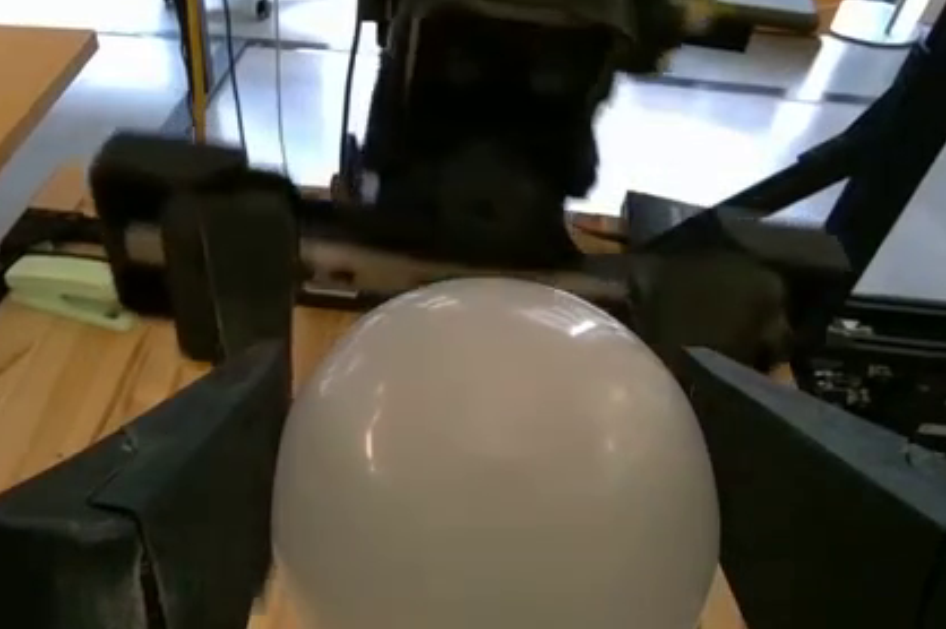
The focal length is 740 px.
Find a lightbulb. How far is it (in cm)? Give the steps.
Location: (494, 526)
Edges: (279, 464), (709, 464)
Apparent size = 709 - 279 = 430 px
Actual size ≈ 5.2 cm
Depth = focal length * actual size / apparent size = 740 * 5.2 / 430 = 8.9 cm
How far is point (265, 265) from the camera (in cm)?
15.1
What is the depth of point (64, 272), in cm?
61.8
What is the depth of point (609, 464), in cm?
8.3
